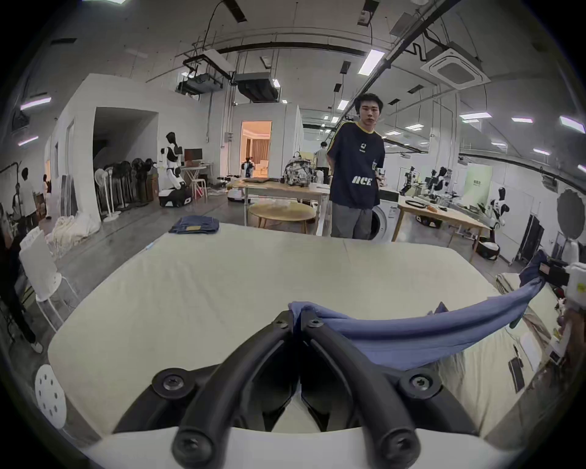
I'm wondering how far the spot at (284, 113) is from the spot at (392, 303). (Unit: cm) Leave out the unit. 638.0
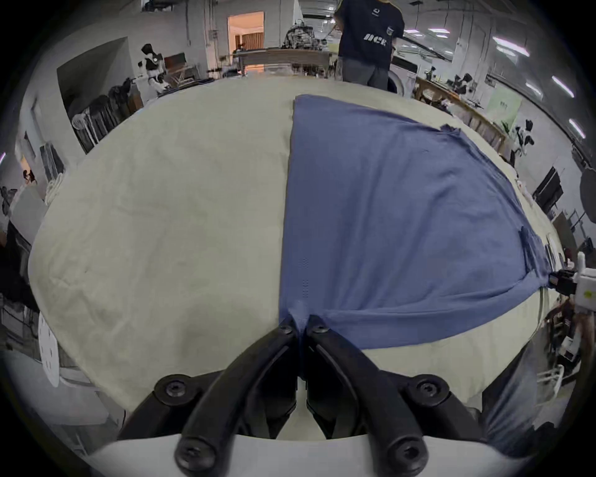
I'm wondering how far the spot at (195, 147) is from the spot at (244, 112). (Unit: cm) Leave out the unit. 13.3
